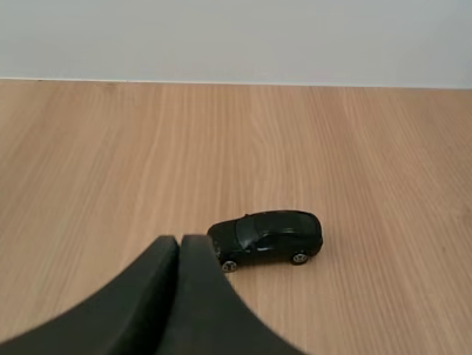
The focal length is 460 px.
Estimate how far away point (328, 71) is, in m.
0.422
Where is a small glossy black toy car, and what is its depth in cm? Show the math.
Position in the image: (271, 235)
Opposite edges: (262, 213), (267, 259)
Apparent size = √((267 − 262)² + (259 − 213)²) = 46 px
True size ≈ 2.6 cm
Distance = focal length × true size / apparent size = 460 × 2.6 / 46 = 26.0 cm
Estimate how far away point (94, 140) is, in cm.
35.8
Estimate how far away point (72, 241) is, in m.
0.277
